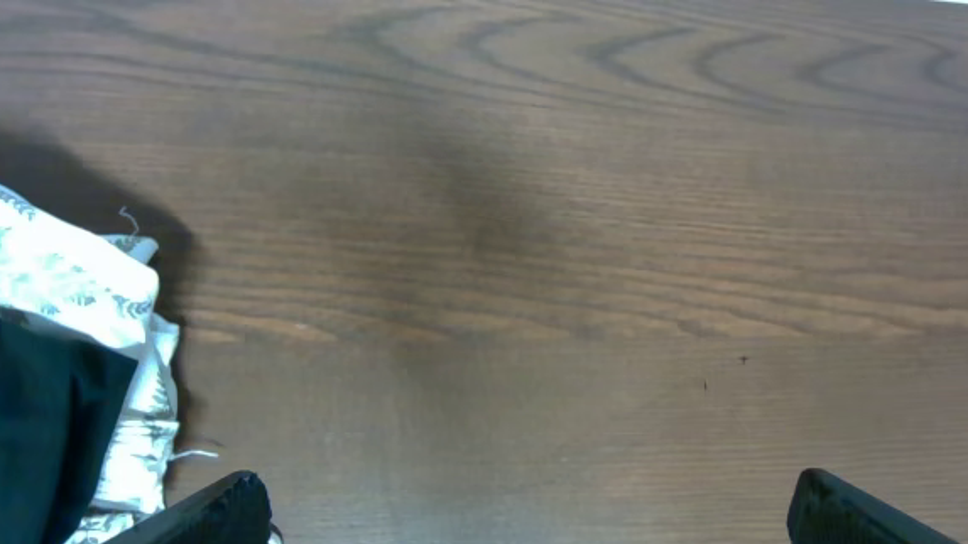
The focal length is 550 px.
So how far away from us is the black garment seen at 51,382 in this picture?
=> 24.6 cm
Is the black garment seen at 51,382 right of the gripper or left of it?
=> left
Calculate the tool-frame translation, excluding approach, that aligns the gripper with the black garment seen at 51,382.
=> left by 21.2 cm; down by 6.8 cm
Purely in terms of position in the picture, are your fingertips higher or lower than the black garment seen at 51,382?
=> lower
